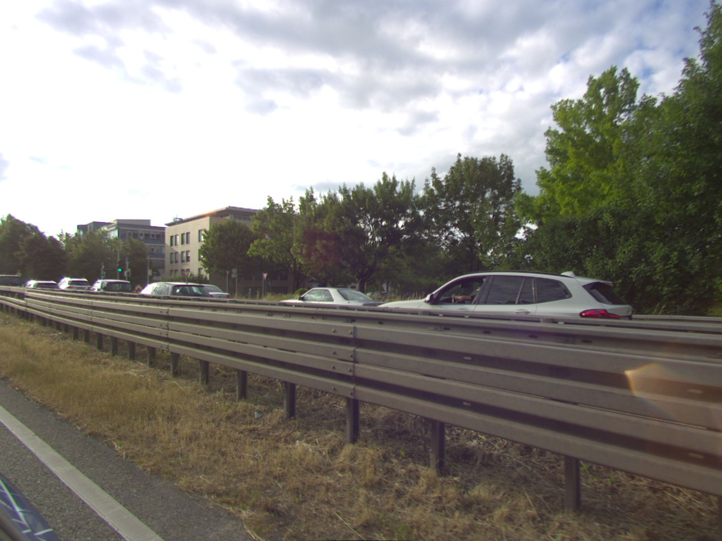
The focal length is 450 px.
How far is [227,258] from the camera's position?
70.8m

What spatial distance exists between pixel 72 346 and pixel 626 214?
18931mm

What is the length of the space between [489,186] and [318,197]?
14037mm

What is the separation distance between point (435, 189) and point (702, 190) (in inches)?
818

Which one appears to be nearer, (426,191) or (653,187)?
(653,187)

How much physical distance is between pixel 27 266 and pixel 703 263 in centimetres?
8242

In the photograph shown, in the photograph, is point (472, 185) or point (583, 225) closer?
point (583, 225)

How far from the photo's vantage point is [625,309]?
19.3 ft

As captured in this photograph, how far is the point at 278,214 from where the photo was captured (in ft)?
148

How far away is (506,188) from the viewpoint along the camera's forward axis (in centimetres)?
3438

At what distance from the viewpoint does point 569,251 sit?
61.3 feet

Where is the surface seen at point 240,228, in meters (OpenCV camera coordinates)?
(-20.41, -6.86, 76.38)

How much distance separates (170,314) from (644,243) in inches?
681

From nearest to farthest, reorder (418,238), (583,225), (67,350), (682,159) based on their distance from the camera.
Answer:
(67,350) → (682,159) → (583,225) → (418,238)

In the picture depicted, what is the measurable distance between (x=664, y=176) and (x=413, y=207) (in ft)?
74.8

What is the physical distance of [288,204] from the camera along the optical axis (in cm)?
4829

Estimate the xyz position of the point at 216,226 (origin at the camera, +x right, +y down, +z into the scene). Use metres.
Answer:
(-23.84, -7.02, 74.45)

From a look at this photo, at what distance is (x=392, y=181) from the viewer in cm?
3588

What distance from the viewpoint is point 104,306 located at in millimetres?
8842

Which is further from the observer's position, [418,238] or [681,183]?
[418,238]

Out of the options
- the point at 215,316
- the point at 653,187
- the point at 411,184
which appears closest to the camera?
the point at 215,316

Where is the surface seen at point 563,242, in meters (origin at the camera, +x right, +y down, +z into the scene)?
(8.53, -1.13, 18.90)

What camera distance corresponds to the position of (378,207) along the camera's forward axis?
3471 cm
